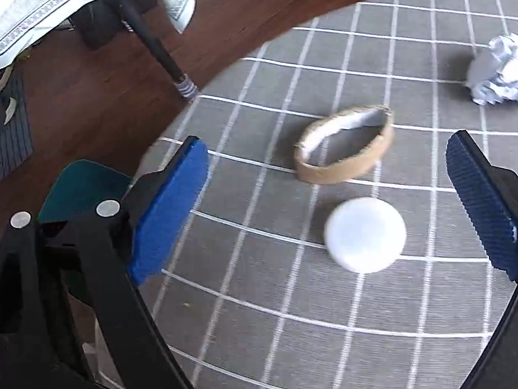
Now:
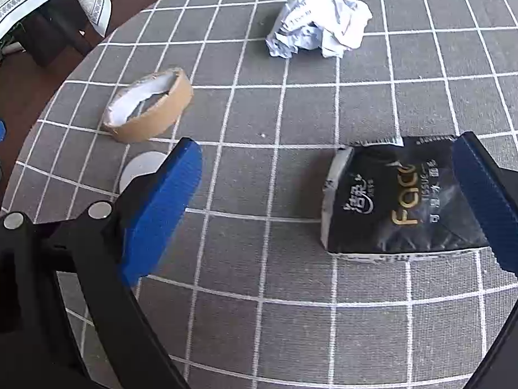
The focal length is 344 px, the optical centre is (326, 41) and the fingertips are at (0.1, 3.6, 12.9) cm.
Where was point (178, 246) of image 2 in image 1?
[399, 295]
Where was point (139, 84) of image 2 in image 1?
[334, 117]
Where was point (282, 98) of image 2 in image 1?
[485, 144]
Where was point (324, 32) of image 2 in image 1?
out of view
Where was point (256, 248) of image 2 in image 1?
[480, 289]
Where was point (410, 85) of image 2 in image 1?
out of view
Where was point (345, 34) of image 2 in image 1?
out of view
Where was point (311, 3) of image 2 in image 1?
out of view
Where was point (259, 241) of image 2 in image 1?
[483, 282]
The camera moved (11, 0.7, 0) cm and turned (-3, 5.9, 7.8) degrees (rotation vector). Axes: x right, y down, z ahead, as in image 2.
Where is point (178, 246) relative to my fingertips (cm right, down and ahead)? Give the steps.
Match in image 1: (399, 295)
Lens distortion: too large to triangulate
Estimated depth ≈ 13.8 cm
Right of the camera ≈ -7.4 cm
Down from the camera ≈ 10.3 cm
From the fingertips = (right, down, depth) − fingertips = (-7.4, 10.3, 13.8) − (0.1, 3.6, 12.9) = (-7.5, 6.7, 0.9) cm
Between the fingers? no
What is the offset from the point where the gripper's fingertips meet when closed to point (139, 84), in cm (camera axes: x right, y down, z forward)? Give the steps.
Match in image 1: (334, 117)
Lens distortion: too large to triangulate
Estimated depth ≈ 19.6 cm
Right of the camera ≈ -12.0 cm
Down from the camera ≈ 2.8 cm
From the fingertips = (right, down, depth) − fingertips = (-12.0, 2.8, 19.6) − (0.1, 3.6, 12.9) = (-12.1, -0.8, 6.7) cm
Between the fingers? no
